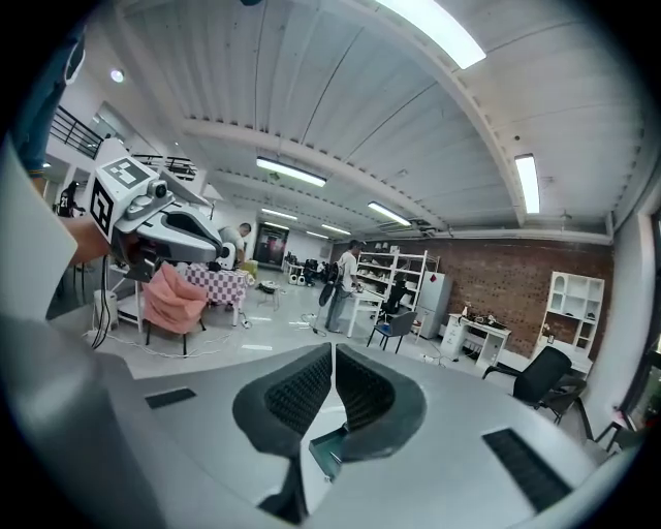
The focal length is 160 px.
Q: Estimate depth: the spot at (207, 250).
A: About 0.15 m.
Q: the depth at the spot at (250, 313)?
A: 2.75 m or so.
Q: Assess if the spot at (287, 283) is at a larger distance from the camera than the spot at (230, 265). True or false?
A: True
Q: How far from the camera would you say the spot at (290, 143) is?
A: I'd say 2.09 m.
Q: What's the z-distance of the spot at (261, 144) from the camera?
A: It's about 1.95 m away.
